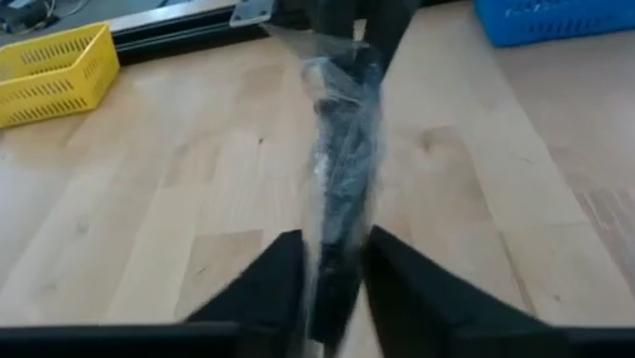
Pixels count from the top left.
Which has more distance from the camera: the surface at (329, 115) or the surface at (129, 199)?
The surface at (129, 199).

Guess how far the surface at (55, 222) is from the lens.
Around 31.0 centimeters.

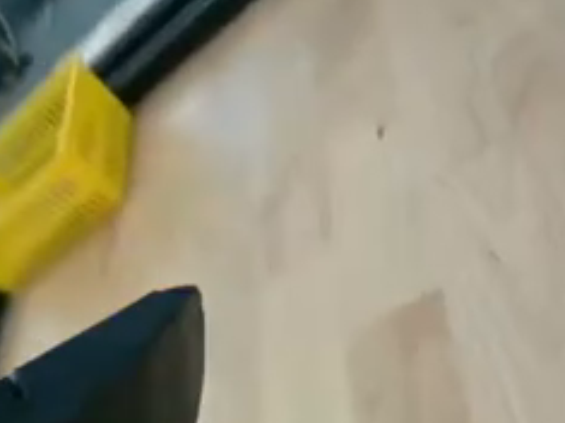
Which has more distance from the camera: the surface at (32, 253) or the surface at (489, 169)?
The surface at (32, 253).

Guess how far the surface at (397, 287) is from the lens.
Around 30.1 centimeters.

